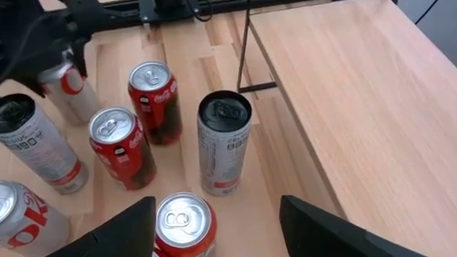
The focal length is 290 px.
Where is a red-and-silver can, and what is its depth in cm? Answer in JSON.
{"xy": [119, 141], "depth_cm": 32.4}
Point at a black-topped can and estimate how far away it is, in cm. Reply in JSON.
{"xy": [225, 107], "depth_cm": 29.8}
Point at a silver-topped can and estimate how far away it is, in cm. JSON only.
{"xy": [185, 224], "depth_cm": 27.2}
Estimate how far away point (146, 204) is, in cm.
9.6
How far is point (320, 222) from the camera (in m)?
0.080
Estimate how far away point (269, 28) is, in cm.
37.4
